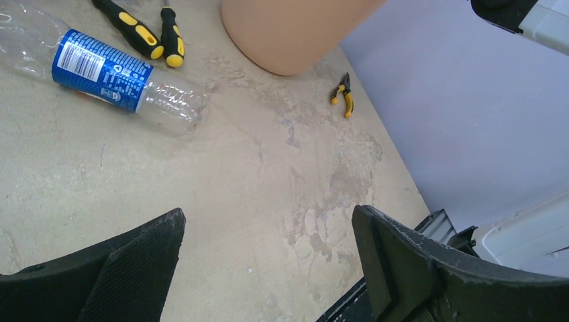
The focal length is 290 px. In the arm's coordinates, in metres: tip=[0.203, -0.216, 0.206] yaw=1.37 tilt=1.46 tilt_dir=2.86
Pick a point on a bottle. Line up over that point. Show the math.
Bottle: at (46, 49)
Spot straight below the gripper: (158, 278)
Error right in the image ≈ -0.159 m
Error up in the image ≈ 0.172 m
Image right, in the arm's axes = (cos(yaw), sin(yaw)) = (cos(1.37), sin(1.37)) = (0.199, 0.980)
Image up, in the arm's axes = (-sin(yaw), cos(yaw)) = (-0.980, 0.199)
Move = error right · image right + error up · image up = -0.159 · (0.199, 0.980) + 0.172 · (-0.980, 0.199) = (-0.200, -0.122) m
Target = tip + move = (0.203, -0.216) + (-0.200, -0.122) = (0.003, -0.338) m
Distance to move = √((-0.200)² + (-0.122)²) = 0.234 m
Lined up before moving (within 0.02 m)? 0.234 ≥ 0.02, so no
